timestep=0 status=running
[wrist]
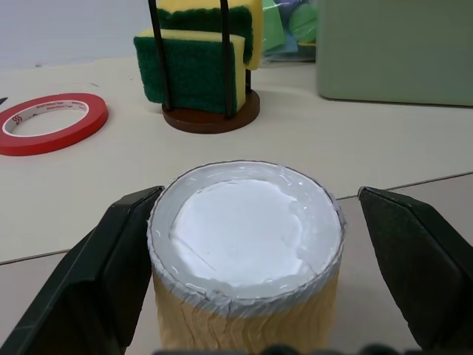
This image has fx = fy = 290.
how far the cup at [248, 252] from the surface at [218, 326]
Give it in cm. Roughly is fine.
2 cm
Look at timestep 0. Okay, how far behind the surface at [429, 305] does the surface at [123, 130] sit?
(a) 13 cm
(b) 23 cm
b
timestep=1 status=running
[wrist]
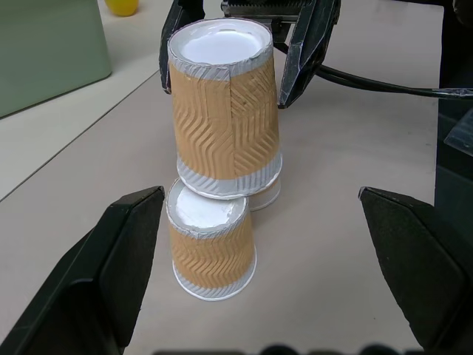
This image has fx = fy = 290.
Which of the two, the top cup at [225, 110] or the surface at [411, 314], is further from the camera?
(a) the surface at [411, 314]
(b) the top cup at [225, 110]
b
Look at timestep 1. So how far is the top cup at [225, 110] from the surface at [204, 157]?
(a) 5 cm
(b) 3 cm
b
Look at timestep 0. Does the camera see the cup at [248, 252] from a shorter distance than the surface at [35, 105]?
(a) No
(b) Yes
b
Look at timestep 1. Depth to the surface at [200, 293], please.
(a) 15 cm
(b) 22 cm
b
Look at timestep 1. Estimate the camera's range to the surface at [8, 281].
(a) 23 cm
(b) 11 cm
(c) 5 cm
a
